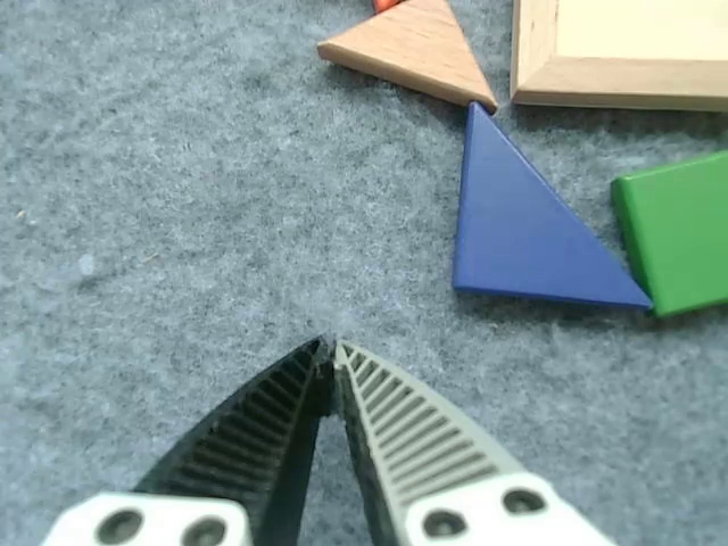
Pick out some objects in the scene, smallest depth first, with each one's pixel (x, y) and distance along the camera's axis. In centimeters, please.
green block: [672, 218], 12.1 cm
blue triangle block: [516, 237], 12.2 cm
wooden tray: [613, 54], 12.5 cm
natural wood triangle block: [420, 46], 12.7 cm

